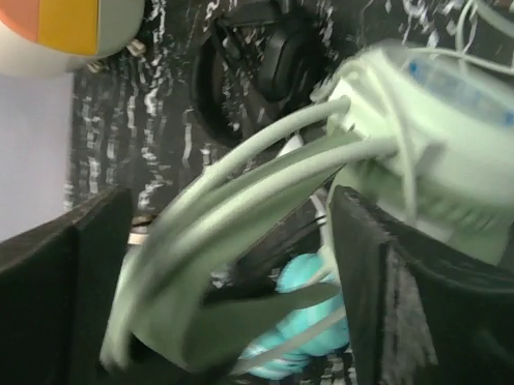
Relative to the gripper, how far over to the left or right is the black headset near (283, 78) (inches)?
Right: 1.6 in
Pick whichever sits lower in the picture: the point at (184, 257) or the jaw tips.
The point at (184, 257)
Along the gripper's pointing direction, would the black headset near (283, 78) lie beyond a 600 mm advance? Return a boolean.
False
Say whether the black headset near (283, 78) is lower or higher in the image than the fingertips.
Higher
